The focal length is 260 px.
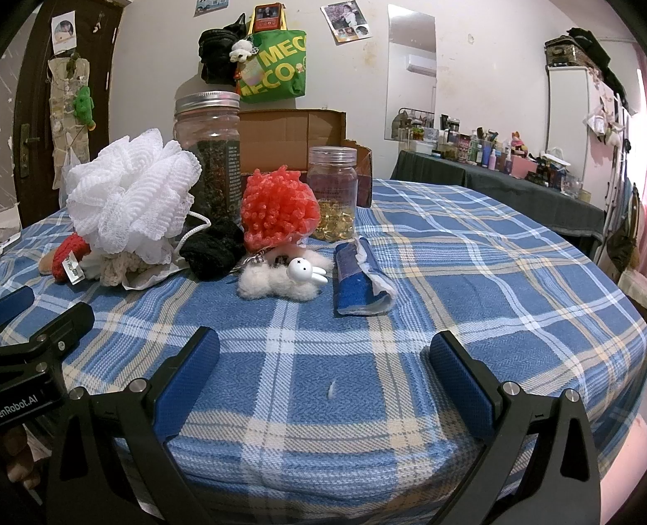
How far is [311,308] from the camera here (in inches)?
5.35

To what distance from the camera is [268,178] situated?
0.486ft

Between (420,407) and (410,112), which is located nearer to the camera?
(420,407)

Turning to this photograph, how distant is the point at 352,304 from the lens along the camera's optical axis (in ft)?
0.425

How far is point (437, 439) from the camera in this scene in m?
0.067

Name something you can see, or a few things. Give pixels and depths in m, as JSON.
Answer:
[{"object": "black scrunchie", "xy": [212, 252], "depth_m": 0.148}, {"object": "open cardboard box", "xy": [293, 136], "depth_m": 0.494}, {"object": "folded blue cloth", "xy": [359, 281], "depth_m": 0.139}, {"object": "orange-red puff", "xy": [278, 209], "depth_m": 0.149}, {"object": "white fluffy rabbit charm", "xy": [280, 281], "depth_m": 0.142}, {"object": "small jar", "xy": [334, 190], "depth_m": 0.204}]

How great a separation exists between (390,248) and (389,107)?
4.366ft

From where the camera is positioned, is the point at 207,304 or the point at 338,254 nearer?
the point at 207,304

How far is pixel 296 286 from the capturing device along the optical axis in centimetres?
14.0

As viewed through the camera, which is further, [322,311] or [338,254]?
[338,254]

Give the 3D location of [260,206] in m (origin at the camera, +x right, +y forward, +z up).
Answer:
(-0.038, 0.148, 0.034)

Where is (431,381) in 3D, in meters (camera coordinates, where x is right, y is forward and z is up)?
(0.045, 0.092, -0.050)

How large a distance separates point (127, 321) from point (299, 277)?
105 mm

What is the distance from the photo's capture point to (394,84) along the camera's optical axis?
1115mm

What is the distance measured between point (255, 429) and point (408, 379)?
0.205ft

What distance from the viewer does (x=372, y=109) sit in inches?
46.76

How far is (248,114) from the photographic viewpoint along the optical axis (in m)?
0.462

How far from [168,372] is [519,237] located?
35.5cm
